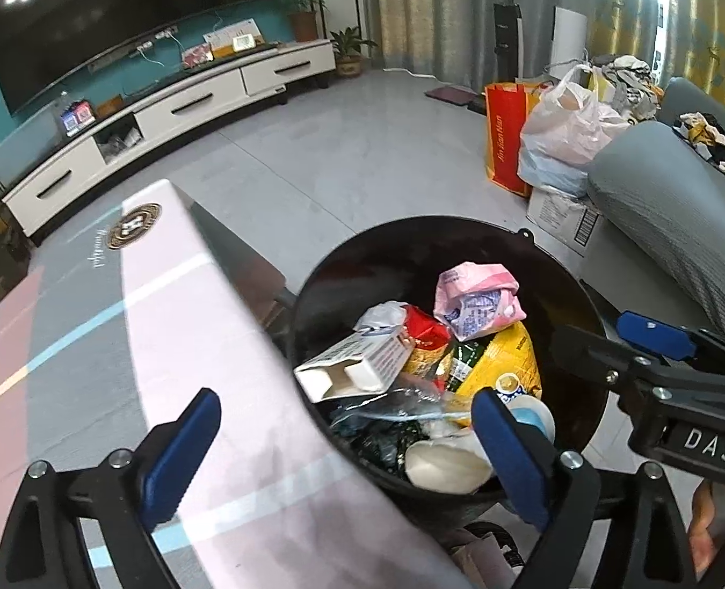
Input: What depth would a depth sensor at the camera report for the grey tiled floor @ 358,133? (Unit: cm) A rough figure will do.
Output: 133
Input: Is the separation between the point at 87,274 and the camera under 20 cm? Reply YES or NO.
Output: NO
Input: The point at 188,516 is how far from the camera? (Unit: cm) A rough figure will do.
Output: 14
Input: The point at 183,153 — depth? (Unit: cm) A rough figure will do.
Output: 142
